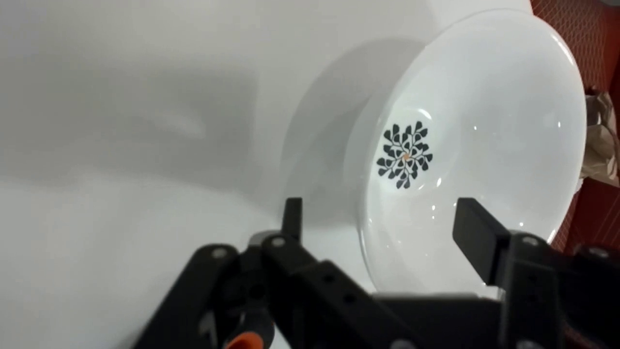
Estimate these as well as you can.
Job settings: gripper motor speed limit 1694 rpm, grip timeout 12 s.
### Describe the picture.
A black two-fingered gripper is positioned around the rim of a white bowl with a dark plant motif, on a white surface with a reddish area at the right edge.

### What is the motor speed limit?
1694 rpm

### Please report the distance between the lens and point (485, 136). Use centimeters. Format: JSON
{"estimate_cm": 22.6}

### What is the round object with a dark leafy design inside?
It is a white bowl.

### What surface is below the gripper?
A plain white surface

